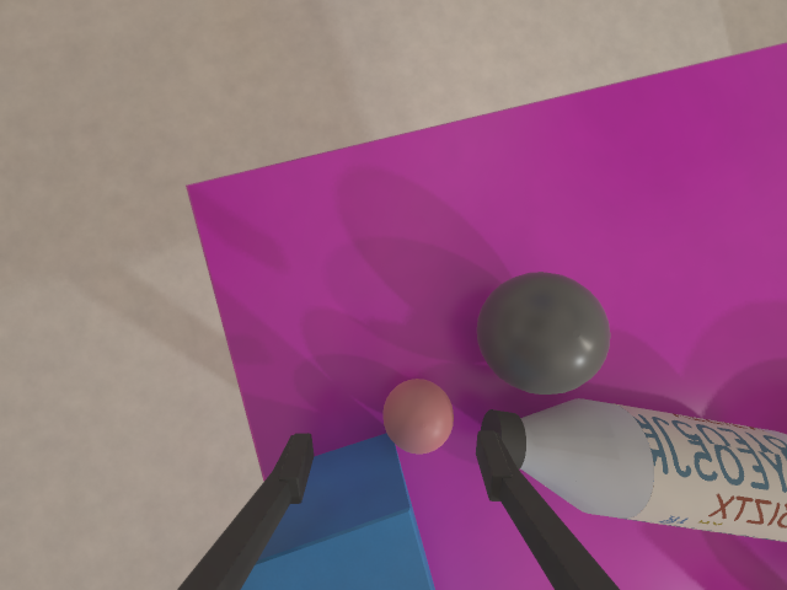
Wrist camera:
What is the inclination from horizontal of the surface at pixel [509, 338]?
Around 51 deg
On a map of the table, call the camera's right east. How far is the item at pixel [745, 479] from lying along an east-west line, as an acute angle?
Around 10 deg
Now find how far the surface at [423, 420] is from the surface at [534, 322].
Around 73 millimetres
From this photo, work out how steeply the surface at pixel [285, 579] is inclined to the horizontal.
Around 0 deg
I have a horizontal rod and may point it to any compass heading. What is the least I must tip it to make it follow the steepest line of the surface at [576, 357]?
Around 20 deg
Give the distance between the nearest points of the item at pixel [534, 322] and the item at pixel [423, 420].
Around 29 millimetres
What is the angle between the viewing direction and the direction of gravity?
Around 7 deg
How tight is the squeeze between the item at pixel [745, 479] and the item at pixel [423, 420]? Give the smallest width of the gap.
Around 20 millimetres
